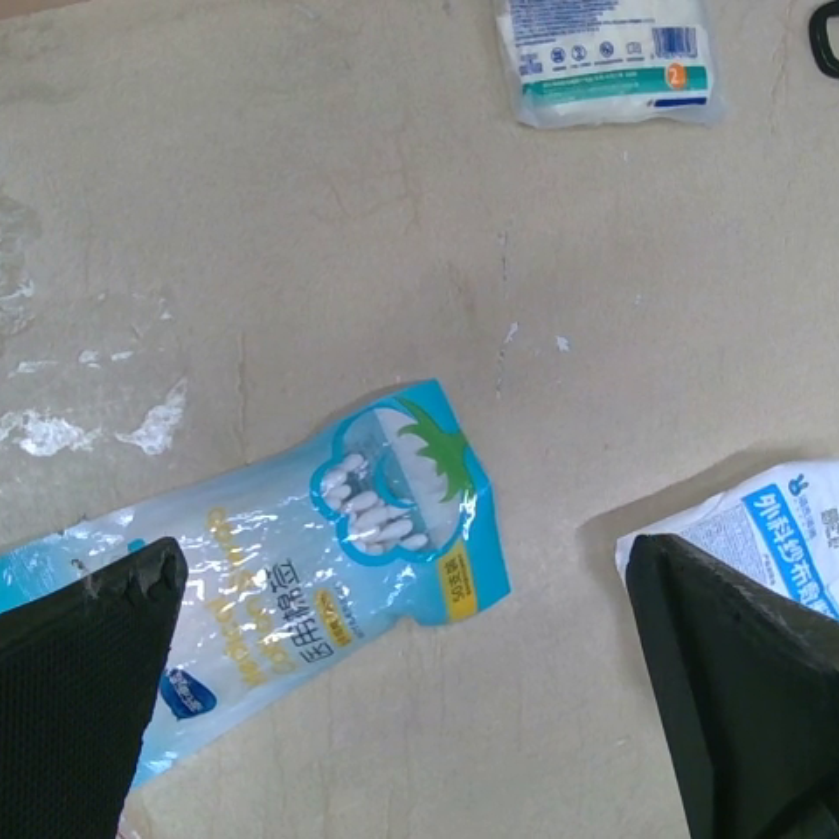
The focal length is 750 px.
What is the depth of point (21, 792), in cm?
9.3
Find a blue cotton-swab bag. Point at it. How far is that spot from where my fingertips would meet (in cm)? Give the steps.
Where the fingertips would meet: at (421, 554), depth ≈ 14.8 cm
Blue cotton-swab bag: at (285, 560), depth ≈ 26.2 cm
Forward = object depth − fingertip depth = 26.2 − 14.8 = 11.4 cm
Right of the fingertips ≈ -5.3 cm
Down from the fingertips ≈ 2.2 cm
Total distance = √(forward² + right² + down²) = √(11.4² + (-5.3)² + 2.2²) = 12.8 cm
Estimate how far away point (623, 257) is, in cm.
30.6
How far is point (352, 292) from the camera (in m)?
0.281
